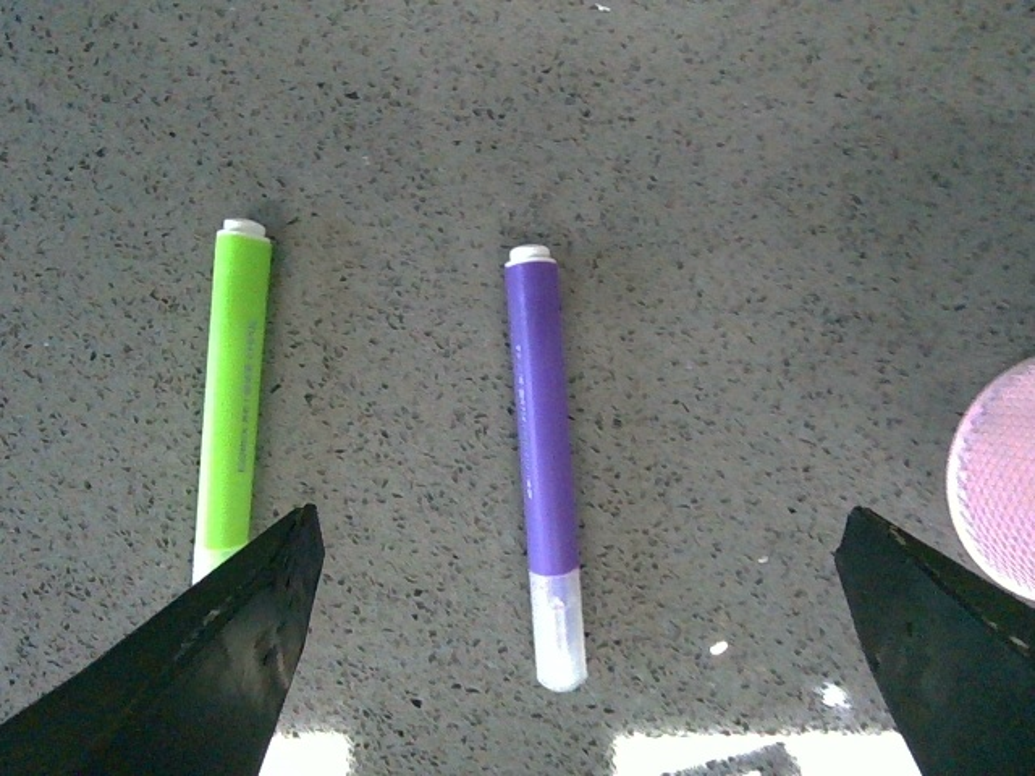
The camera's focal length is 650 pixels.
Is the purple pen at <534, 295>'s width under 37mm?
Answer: yes
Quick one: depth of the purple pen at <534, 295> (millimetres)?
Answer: Maybe 191mm.
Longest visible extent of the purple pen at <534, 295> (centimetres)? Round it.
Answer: I'd put the purple pen at <534, 295> at 13cm.
